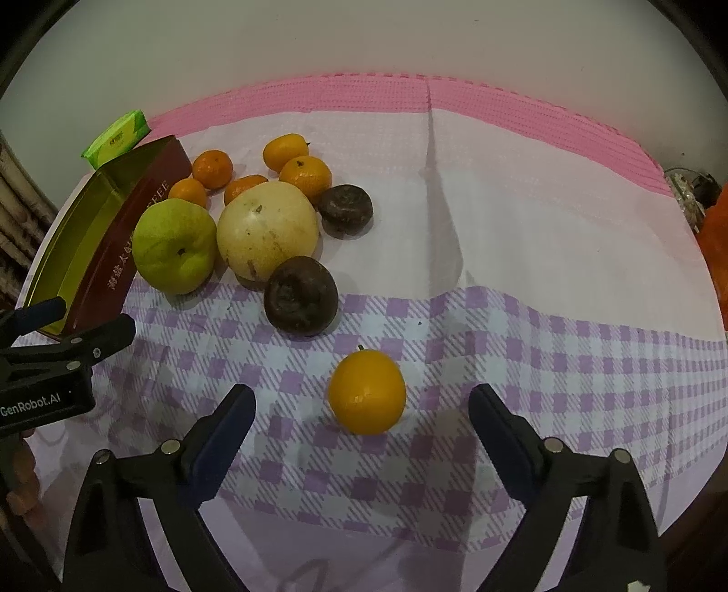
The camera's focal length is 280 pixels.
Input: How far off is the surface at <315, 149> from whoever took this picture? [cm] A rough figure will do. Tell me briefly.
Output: The z-distance from the camera to the surface at <315, 149> is 23 centimetres.
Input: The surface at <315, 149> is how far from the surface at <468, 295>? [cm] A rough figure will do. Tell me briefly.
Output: The 3D distance between the surface at <468, 295> and the surface at <315, 149> comes to 20 centimetres.
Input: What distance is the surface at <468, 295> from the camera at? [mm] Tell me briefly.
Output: From the viewpoint of this photo, the surface at <468, 295> is 138 millimetres away.
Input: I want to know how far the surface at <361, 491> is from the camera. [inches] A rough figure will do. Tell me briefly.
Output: From where the picture was taken, the surface at <361, 491> is about 5 inches away.
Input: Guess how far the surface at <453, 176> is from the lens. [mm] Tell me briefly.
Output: The estimated depth of the surface at <453, 176> from the camera is 198 millimetres.
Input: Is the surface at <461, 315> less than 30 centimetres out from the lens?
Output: Yes
